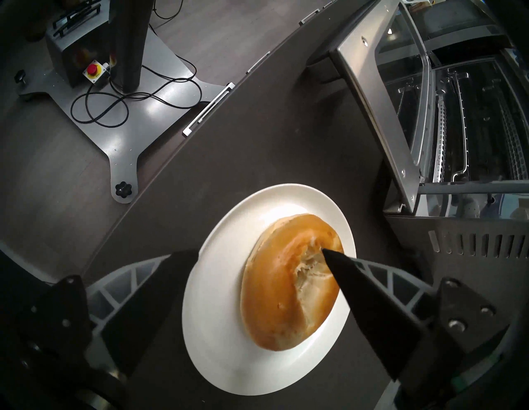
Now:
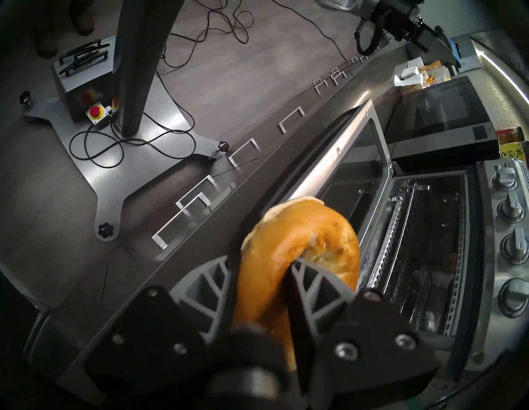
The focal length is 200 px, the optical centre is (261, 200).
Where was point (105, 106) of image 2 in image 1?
[102, 63]
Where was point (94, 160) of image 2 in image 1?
[99, 121]
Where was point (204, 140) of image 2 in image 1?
[210, 86]
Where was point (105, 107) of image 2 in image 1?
[102, 64]
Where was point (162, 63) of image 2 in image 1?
[154, 16]
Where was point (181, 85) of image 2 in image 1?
[176, 35]
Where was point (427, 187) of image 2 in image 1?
[466, 74]
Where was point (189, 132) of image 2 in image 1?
[193, 79]
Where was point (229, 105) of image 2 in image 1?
[229, 49]
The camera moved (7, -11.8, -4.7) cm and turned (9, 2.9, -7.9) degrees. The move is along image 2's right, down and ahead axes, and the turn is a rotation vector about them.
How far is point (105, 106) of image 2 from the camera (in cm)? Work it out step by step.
Same point in image 1: (102, 63)
Lens distortion: too large to triangulate
Depth by eye ≈ 73.3 cm
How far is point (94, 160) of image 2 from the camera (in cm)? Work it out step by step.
Same point in image 1: (99, 121)
Lens distortion: too large to triangulate
Depth by eye ≈ 74.5 cm
